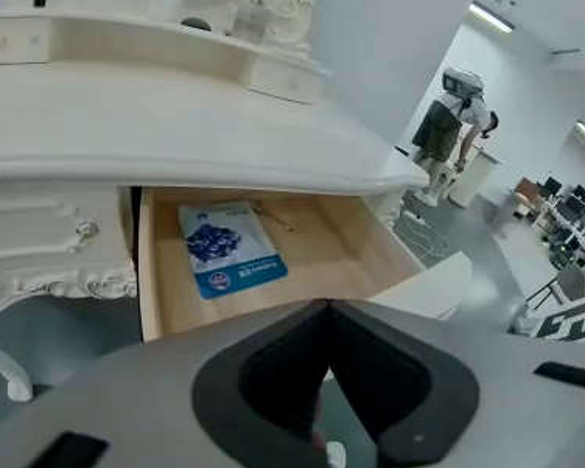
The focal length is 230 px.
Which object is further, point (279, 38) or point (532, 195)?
point (532, 195)

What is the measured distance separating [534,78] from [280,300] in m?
4.28

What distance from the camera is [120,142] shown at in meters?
0.19

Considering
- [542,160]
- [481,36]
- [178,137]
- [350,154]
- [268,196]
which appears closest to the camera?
[178,137]

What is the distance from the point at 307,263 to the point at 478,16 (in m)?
3.82

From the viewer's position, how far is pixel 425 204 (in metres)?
2.26

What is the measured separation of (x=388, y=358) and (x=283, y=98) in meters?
0.51

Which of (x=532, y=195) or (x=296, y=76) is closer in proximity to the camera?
(x=296, y=76)

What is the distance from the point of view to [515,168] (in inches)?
102.35

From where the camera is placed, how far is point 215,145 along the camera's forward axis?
0.24m

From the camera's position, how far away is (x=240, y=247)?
12.74 inches

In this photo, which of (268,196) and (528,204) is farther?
(528,204)

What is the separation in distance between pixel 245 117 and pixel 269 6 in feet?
1.02

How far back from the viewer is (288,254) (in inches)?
13.76

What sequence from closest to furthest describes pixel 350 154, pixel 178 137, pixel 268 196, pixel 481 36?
1. pixel 178 137
2. pixel 350 154
3. pixel 268 196
4. pixel 481 36

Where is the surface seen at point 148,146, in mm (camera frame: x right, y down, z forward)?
(-139, -76, 201)

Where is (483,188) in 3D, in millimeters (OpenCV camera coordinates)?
(3047, -609, 2980)

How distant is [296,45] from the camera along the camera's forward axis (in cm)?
46.2

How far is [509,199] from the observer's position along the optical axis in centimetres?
270.3

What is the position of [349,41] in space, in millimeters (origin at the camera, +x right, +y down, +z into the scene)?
(164, -614, 575)

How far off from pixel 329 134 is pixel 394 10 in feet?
1.93

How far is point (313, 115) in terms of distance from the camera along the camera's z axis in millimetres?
443

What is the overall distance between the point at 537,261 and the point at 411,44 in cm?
373.0
